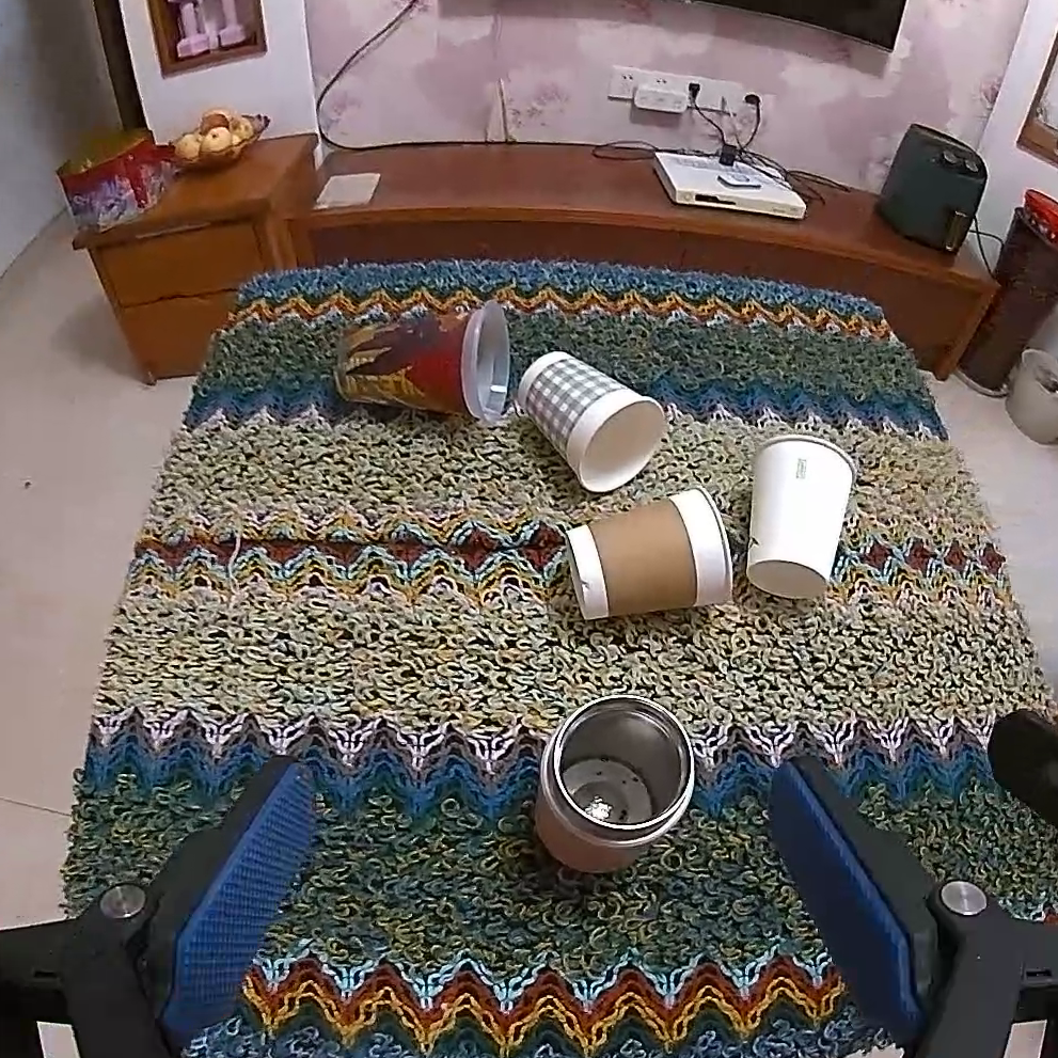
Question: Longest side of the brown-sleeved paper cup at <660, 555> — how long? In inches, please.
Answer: ~3.5 inches.

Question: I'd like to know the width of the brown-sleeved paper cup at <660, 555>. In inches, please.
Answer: ~2.4 inches.

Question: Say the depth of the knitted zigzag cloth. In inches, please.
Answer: ~15.9 inches.

